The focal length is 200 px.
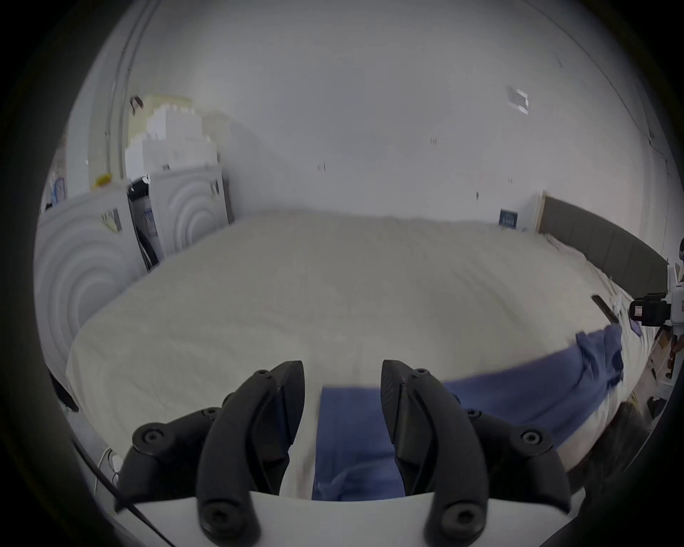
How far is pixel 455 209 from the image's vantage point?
3.671ft

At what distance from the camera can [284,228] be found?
2.641 feet

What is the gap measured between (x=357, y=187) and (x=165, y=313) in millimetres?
1093

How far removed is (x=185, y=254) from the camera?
0.577m

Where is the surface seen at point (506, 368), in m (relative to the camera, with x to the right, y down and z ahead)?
(0.262, 0.150, 0.229)

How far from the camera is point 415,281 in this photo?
0.454 meters

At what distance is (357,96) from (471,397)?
4.362 feet

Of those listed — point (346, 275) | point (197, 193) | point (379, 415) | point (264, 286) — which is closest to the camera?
point (379, 415)

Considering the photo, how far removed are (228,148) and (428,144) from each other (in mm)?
1235

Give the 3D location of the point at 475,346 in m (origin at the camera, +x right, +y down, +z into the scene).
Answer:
(0.223, 0.121, 0.278)

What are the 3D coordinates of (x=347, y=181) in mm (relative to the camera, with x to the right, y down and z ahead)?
(30, -541, 1098)

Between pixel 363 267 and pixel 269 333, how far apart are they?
0.288 m

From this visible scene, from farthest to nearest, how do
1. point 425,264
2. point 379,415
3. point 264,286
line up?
point 425,264
point 264,286
point 379,415

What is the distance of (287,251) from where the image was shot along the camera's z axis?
591 millimetres

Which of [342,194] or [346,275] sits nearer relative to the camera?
[346,275]

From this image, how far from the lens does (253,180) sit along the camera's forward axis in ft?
3.650

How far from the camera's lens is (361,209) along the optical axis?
1.167 m

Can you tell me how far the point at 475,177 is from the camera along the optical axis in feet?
3.302

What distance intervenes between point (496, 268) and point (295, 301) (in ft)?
1.960

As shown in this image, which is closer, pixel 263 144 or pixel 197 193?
pixel 197 193

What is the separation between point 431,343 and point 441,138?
3.897 feet

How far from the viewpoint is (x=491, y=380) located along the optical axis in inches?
8.51

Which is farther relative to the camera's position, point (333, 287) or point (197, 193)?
point (197, 193)
